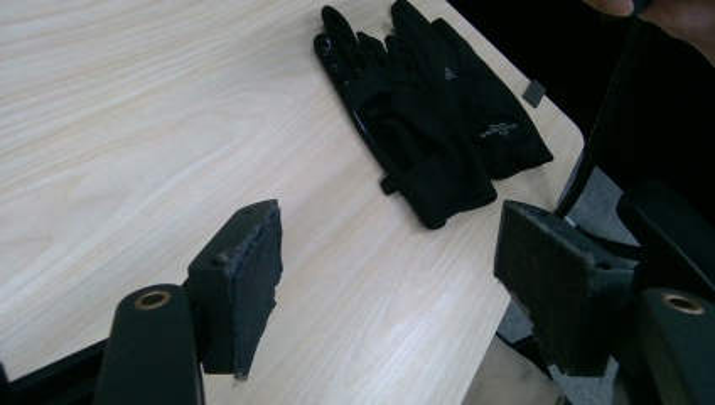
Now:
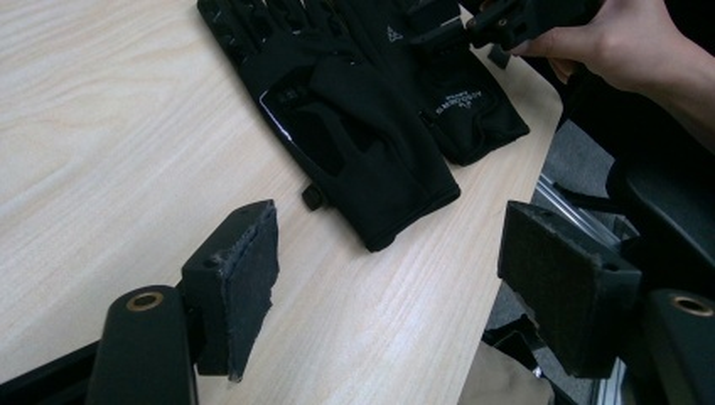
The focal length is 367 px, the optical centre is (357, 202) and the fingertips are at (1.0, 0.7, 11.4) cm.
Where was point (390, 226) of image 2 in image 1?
[443, 212]
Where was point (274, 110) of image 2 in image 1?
[363, 120]
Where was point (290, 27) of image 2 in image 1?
[377, 63]
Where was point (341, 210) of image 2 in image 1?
[407, 197]
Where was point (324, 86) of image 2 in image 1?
[399, 107]
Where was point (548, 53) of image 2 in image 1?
[573, 96]
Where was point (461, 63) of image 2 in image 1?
[502, 100]
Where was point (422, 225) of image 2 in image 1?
[465, 217]
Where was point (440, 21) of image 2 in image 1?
[487, 66]
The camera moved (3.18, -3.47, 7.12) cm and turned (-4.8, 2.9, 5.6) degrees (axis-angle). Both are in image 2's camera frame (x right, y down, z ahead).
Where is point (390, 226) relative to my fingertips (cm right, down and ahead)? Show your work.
Match in image 1: (443, 212)
Lens distortion: small
Corrected for the turn = (443, 212) rotated by (4.8, -2.9, -5.6) degrees = (423, 174)
Shift in y = 174 − 226 = -52 px
Pixels from centre = 174 − 202 = -28 px
Depth = (focal length × move down − pixels from centre × move ahead) ÷ shift = (367 × (-3.47) − (-28) × 7.12) ÷ (-52) = (-1273.49 − (-199.36)) ÷ (-52) = -1074.13 ÷ (-52) = 20.7 cm
Right of the camera = (x − centre x) × depth ÷ focal length = (390 − 357) × 20.7 ÷ 367 = 1.9 cm
Down from the camera = (y − centre y) × depth ÷ focal length = (226 − 202) × 20.7 ÷ 367 = 1.4 cm
Offset = (right, down, depth) − fingertips = (1.9, 1.4, 20.7) − (1.0, 0.7, 11.4) = (0.9, 0.7, 9.3) cm
Between the fingers? no
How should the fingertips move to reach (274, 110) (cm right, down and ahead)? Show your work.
Match in image 1: (363, 120)
Lens distortion: small
Corrected for the turn = (363, 120) rotated by (4.8, -2.9, -5.6) degrees = (335, 88)
Shift in x = 335 − 274 = 61 px
Pixels from centre = 335 − 357 = -22 px
Depth = (focal length × move right − pixels from centre × move ahead) ÷ shift = (367 × 3.18 − (-22) × 7.12) ÷ 61 = (1167.06 − (-156.64)) ÷ 61 = 1323.7 ÷ 61 = 21.7 cm
Right of the camera = (x − centre x) × depth ÷ focal length = (274 − 357) × 21.7 ÷ 367 = -4.9 cm
Down from the camera = (y − centre y) × depth ÷ focal length = (110 − 202) × 21.7 ÷ 367 = -5.4 cm
Offset = (right, down, depth) − fingertips = (-4.9, -5.4, 21.7) − (1.0, 0.7, 11.4) = (-5.9, -6.1, 10.3) cm
Between the fingers? no
